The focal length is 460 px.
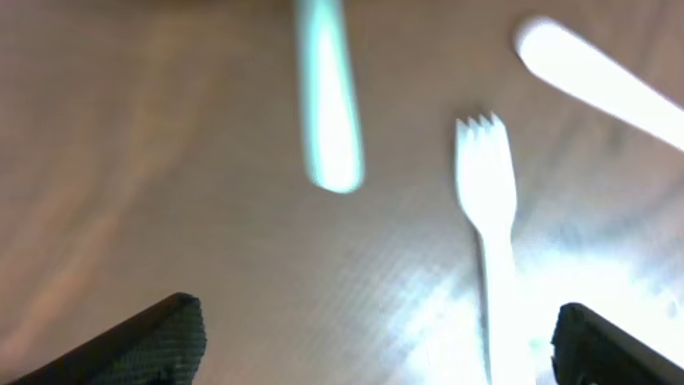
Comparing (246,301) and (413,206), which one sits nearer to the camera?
(413,206)

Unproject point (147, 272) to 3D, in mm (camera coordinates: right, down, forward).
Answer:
(-103, 43, 254)

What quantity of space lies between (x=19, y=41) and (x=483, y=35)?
224 mm

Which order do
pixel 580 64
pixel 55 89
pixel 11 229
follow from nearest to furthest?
pixel 580 64 < pixel 55 89 < pixel 11 229

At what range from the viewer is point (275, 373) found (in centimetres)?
26.3

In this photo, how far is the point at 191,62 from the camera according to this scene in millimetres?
224

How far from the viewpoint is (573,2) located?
202 millimetres

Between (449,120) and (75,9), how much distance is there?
18.7cm

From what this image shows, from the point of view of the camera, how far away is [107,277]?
256 mm

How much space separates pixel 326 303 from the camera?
25.0 centimetres

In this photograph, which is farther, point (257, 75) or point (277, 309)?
point (277, 309)

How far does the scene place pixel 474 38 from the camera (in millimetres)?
210

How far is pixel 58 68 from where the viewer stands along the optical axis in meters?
0.230

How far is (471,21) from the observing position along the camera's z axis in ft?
0.682

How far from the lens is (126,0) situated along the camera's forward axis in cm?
21.9

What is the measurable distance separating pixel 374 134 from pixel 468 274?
0.292 ft

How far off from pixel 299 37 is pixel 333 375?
18.2cm

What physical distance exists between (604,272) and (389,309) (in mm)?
115

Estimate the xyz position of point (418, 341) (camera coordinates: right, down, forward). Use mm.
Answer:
(42, 81, 251)

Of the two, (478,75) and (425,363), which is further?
(425,363)

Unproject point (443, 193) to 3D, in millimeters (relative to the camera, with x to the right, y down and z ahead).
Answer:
(52, 1, 230)

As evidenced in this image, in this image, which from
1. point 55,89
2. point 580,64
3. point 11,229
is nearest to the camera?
point 580,64

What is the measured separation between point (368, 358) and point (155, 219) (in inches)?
5.36
